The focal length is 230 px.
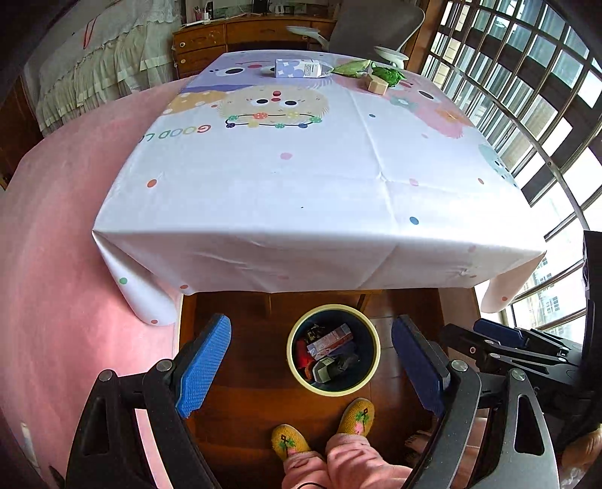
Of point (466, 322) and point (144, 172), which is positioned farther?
point (466, 322)

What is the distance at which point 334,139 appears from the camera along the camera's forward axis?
0.264 m

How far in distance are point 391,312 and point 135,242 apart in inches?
35.10

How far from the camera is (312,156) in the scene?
24.5cm

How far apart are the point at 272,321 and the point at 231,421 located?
42.8 centimetres

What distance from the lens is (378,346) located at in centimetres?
57.9

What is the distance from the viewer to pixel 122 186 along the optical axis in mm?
208

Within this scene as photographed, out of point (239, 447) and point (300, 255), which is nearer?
point (300, 255)

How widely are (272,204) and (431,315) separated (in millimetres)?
927

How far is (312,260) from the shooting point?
233 millimetres

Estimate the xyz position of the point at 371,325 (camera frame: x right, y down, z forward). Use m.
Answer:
(0.171, 0.189, 0.613)

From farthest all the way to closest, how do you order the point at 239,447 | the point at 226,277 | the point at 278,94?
the point at 239,447, the point at 278,94, the point at 226,277

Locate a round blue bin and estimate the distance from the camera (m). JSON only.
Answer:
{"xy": [371, 352], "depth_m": 0.605}

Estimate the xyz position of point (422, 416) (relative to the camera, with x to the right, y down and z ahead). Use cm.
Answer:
(46.0, 65.1, 69.6)

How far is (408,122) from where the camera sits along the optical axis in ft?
1.041

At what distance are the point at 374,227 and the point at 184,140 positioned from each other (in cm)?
26.4

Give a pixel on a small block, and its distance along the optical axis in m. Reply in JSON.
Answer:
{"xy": [377, 85], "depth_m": 0.341}

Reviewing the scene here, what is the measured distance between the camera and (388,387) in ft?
2.472

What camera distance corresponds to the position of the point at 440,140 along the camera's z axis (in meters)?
0.308

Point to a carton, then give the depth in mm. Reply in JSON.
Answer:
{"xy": [297, 69], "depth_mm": 341}
